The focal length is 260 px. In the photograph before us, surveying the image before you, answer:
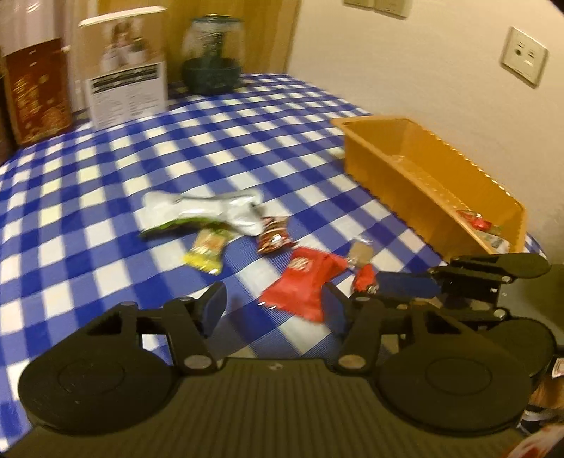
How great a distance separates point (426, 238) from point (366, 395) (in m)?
0.263

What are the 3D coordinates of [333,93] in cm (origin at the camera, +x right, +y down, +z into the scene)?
(15.1, -32.8, 60.1)

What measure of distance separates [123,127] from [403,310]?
432 mm

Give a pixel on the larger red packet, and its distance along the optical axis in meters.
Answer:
(303, 282), 0.183 meters

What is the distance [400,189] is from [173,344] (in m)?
0.265

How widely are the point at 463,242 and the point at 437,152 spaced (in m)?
0.218

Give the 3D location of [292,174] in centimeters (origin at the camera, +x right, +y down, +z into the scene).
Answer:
(2.3, -5.9, 31.6)

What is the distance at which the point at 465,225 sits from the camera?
0.638 ft

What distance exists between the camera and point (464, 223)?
19.6 cm

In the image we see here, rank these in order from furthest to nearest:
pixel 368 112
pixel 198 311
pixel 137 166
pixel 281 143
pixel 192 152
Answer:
1. pixel 368 112
2. pixel 281 143
3. pixel 192 152
4. pixel 137 166
5. pixel 198 311

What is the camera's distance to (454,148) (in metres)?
0.340

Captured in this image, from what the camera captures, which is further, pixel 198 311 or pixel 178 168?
pixel 178 168

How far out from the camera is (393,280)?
18.2cm

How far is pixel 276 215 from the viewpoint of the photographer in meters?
0.259

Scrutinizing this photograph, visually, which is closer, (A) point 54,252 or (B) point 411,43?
(A) point 54,252

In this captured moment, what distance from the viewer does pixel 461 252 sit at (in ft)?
0.716

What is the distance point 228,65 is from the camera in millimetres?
444

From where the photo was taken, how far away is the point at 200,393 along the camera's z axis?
48 millimetres
